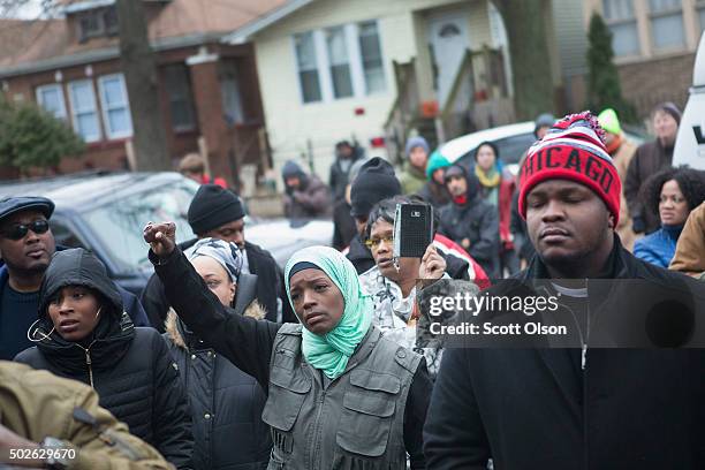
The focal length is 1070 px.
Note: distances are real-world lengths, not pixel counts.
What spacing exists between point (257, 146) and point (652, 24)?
43.2 ft

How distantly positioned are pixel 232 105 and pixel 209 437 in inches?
1240

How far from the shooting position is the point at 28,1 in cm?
1712

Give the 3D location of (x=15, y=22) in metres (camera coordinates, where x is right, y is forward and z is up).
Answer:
(-5.75, 18.28, 3.62)

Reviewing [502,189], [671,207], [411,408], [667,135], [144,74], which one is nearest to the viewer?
[411,408]

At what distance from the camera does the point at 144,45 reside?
19.4 meters

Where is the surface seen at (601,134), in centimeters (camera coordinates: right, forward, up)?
(77, 333, 31)

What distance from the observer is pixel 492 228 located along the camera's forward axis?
1021 cm

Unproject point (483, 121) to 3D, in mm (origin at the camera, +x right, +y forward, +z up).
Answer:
(3160, 25906, 2742)

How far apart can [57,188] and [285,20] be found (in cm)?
2050

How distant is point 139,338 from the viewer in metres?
4.40

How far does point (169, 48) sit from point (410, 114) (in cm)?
1051

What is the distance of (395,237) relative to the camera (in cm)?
446

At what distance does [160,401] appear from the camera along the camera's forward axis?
4312 mm

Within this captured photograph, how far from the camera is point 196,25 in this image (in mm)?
34000

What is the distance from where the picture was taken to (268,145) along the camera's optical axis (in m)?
31.2

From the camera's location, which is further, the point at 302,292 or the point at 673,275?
the point at 302,292

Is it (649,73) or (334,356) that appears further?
(649,73)

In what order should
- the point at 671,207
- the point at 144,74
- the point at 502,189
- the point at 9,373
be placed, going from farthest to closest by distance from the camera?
the point at 144,74
the point at 502,189
the point at 671,207
the point at 9,373

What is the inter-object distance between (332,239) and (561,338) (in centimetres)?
736

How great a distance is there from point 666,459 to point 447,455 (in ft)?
2.05

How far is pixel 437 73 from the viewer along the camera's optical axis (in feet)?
93.5
